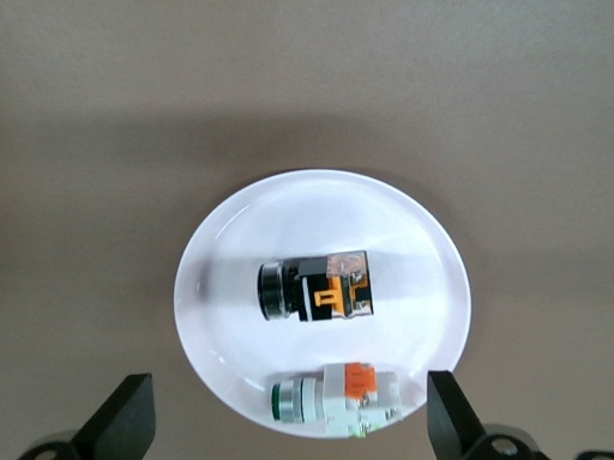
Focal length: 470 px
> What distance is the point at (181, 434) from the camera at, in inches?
About 14 inches.
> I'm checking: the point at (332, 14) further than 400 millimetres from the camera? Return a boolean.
False
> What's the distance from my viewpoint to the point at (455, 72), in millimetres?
About 258 millimetres.
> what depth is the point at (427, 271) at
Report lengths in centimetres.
About 29 centimetres.
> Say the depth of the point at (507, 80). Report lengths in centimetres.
About 26 centimetres.
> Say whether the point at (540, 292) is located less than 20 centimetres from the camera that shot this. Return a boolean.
False
